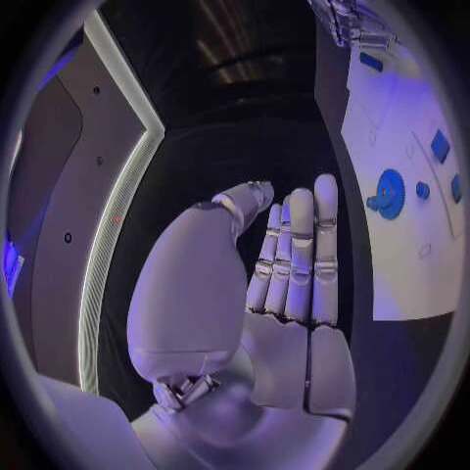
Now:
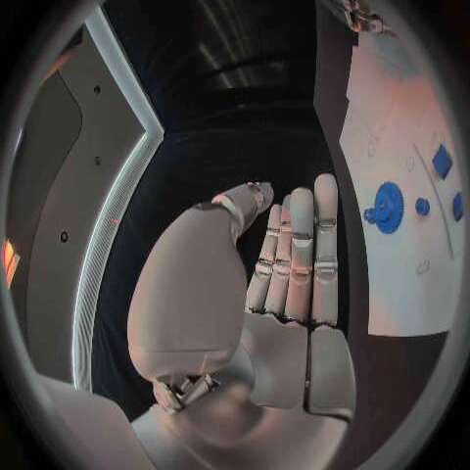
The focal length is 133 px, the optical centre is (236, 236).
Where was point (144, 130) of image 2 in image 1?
[145, 129]
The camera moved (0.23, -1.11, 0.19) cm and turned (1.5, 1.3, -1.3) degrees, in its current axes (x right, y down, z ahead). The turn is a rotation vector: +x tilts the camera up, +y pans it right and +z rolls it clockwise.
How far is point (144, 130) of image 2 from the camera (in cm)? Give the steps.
In image 1: (145, 129)
Lens distortion: too large to triangulate
Depth by eye ≈ 125.6 cm
